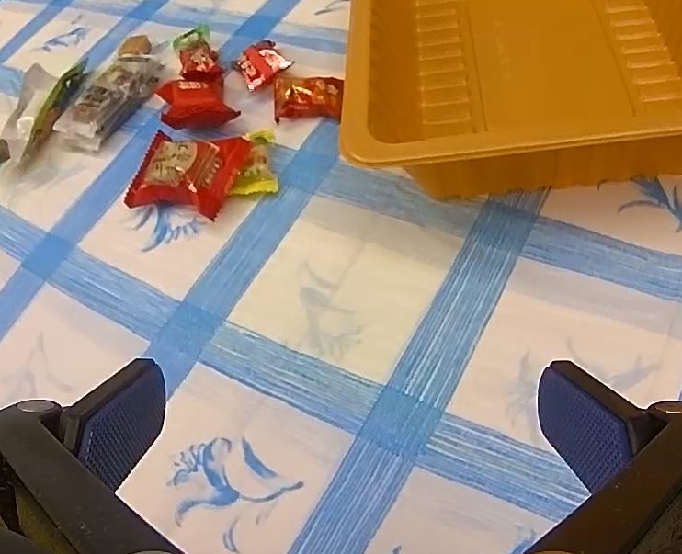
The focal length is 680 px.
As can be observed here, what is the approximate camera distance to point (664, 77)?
365 millimetres

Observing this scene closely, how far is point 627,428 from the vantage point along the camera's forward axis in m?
0.095

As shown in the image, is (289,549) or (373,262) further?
(373,262)

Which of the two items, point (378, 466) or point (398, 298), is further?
point (398, 298)

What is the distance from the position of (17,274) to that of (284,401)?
0.197 metres

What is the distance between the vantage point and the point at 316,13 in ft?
1.565

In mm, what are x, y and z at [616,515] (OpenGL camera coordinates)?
(29, -26, -67)

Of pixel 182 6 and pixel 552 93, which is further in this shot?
pixel 182 6

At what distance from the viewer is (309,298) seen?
1.101 feet

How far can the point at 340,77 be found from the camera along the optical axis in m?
0.429

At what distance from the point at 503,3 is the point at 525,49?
53 mm

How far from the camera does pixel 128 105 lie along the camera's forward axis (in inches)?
17.39

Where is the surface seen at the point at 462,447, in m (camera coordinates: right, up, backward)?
(0.050, -0.071, -0.276)

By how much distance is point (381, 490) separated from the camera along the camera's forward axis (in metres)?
0.273

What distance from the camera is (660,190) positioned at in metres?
0.324

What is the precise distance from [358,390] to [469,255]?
0.280 feet

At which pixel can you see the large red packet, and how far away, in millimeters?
[185,173], 362 millimeters

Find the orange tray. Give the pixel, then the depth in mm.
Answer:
(557, 141), 275 mm

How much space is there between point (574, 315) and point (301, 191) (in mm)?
163
